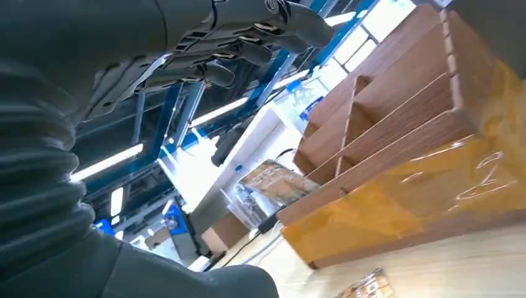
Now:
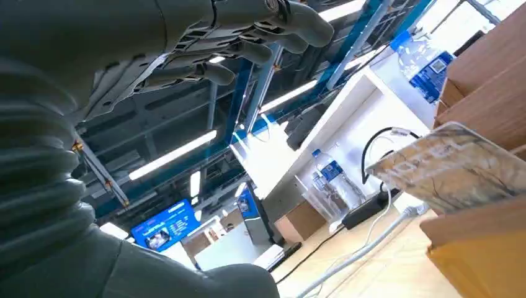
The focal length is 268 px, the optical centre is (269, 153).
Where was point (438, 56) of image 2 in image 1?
[316, 100]
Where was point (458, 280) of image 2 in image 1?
[295, 245]
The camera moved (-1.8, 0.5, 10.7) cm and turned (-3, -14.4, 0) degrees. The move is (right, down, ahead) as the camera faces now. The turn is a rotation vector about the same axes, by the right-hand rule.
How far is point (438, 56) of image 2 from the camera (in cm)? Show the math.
Same point in image 1: (316, 100)
Lens distortion: small
Corrected for the turn = (316, 100) rotated by (3, 14.4, 0) degrees = (391, 80)
Disparity in x = 391 - 438 = -47 px
Pixels from centre = 391 - 269 = 122 px
Depth = (focal length × move right - pixels from centre × move ahead) / disparity = (268 × (-1.8) - 122 × 10.7) / (-47) = (-482.4 - 1305.4) / (-47) = -1787.8 / (-47) = 38.0 cm
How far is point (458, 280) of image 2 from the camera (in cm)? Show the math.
Same point in image 1: (295, 245)
Lens distortion: small
Corrected for the turn = (295, 245) rotated by (3, 14.4, 0) degrees = (365, 234)
Disparity in x = 365 - 458 = -93 px
Pixels from centre = 365 - 269 = 96 px
Depth = (focal length × move right - pixels from centre × move ahead) / disparity = (268 × (-1.8) - 96 × 10.7) / (-93) = (-482.4 - 1027.2) / (-93) = -1509.6 / (-93) = 16.2 cm
